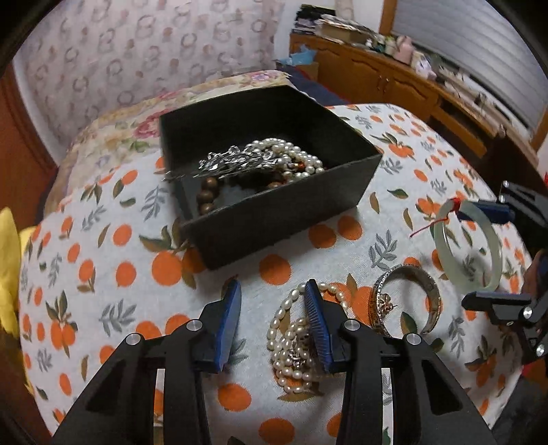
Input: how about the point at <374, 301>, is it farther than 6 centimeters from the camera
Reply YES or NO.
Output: YES
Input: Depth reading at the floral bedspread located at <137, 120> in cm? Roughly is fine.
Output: The floral bedspread located at <137, 120> is at a depth of 78 centimeters.
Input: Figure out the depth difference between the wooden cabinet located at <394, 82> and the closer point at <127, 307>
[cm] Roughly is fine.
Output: The depth offset of the wooden cabinet located at <394, 82> relative to the point at <127, 307> is 81 centimeters.
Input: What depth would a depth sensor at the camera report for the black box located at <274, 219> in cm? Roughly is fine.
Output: In camera coordinates, the black box located at <274, 219> has a depth of 12 centimeters.
